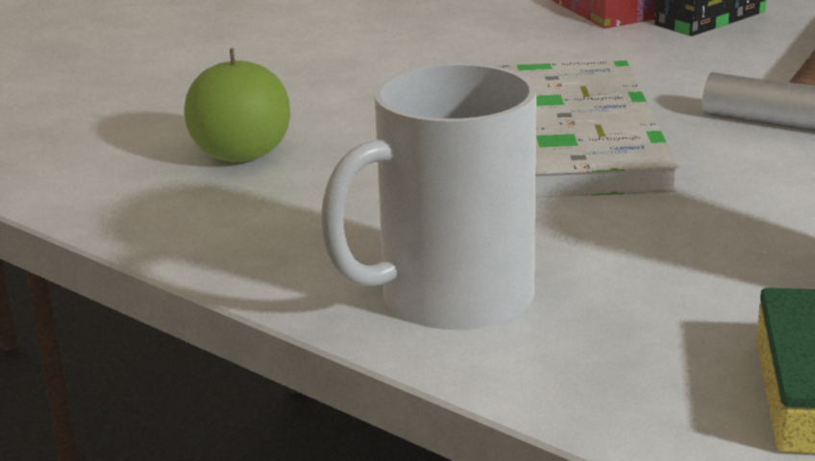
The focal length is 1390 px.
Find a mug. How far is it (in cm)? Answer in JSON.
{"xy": [447, 196], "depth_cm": 62.1}
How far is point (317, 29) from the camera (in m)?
1.059
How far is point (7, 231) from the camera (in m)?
0.778
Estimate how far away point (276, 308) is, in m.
0.675
